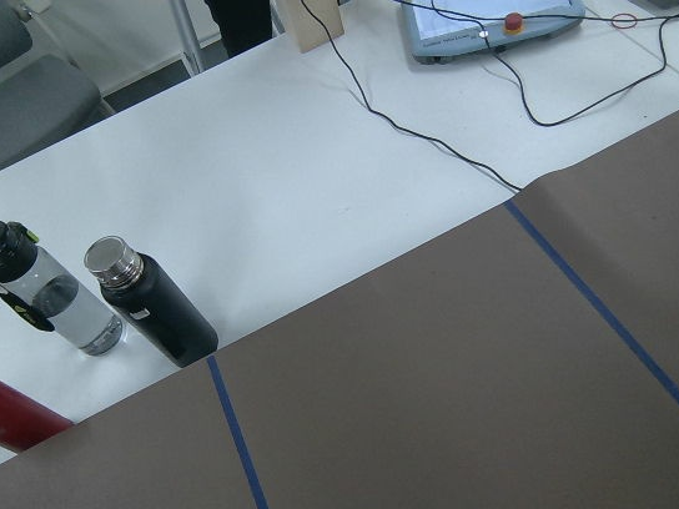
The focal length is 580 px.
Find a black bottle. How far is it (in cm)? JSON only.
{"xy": [135, 286], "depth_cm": 63.3}
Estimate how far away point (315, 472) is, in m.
0.580
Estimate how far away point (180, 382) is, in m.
0.664
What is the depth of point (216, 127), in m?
1.049
